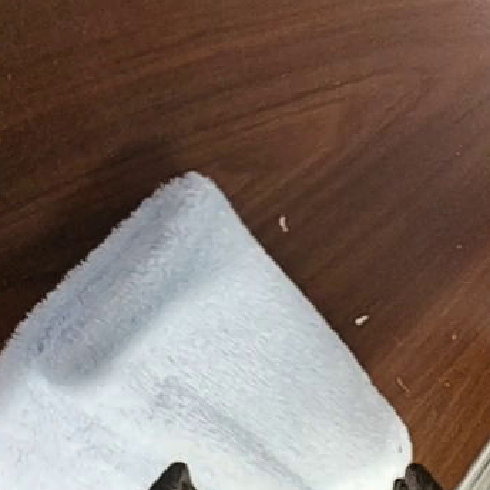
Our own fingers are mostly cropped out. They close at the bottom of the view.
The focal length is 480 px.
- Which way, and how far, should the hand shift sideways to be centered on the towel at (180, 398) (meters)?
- Left 0.037 m.
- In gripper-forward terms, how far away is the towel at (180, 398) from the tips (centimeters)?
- 4.7 cm.
